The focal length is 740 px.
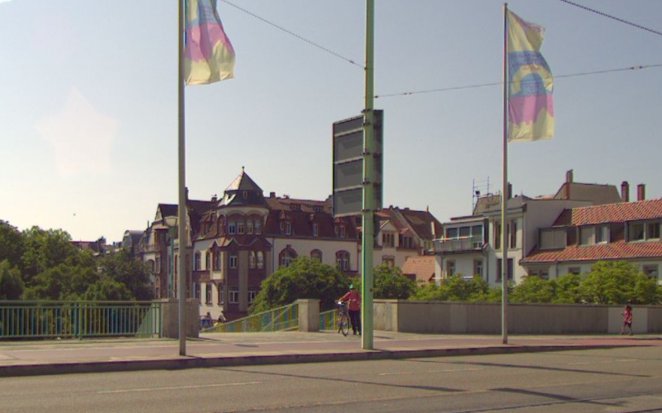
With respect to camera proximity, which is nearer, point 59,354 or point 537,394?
point 537,394

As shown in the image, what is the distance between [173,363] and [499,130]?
1321cm

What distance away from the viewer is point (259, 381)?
11970 mm

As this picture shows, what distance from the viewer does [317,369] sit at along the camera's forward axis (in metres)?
13.9

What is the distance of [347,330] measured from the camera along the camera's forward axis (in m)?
23.7

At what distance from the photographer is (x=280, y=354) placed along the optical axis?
17.3 meters

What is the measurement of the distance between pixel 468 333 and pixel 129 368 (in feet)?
42.9

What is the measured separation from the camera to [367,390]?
1106 cm

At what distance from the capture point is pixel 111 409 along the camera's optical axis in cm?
864

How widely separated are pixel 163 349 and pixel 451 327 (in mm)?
14327

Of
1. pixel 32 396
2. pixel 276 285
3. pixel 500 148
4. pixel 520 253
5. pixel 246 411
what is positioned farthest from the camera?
pixel 276 285

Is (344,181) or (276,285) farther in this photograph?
(276,285)

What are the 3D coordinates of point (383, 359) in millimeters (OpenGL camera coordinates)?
(1149, -3317, -16865)

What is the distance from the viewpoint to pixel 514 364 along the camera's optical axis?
630 inches

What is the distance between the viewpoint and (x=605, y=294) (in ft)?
132

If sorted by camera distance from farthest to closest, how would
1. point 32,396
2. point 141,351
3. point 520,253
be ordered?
point 520,253 > point 141,351 > point 32,396

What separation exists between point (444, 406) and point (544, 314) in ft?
75.0

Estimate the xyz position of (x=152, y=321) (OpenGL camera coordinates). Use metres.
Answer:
(-5.19, -3.20, -20.87)

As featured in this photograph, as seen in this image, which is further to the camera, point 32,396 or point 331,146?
point 331,146

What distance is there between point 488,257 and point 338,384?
55.0 meters

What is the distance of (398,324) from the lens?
26.8 meters

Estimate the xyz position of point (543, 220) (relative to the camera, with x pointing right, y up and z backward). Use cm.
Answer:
(1680, -124, -6384)

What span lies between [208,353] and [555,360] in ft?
25.2
